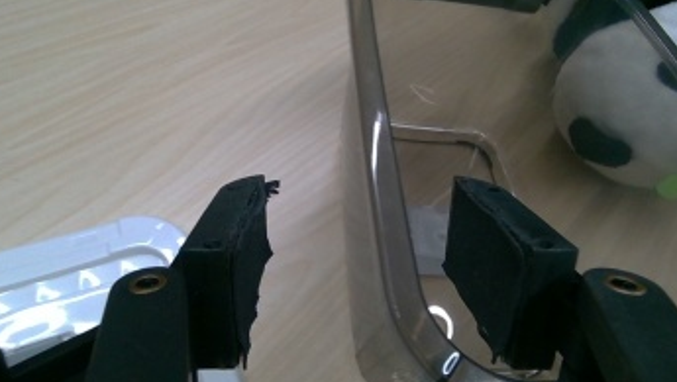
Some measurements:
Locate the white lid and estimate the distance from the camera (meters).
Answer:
(x=34, y=273), 0.216 m
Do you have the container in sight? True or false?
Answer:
True
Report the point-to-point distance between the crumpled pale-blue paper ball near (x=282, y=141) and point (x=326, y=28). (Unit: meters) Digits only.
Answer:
Not in this picture
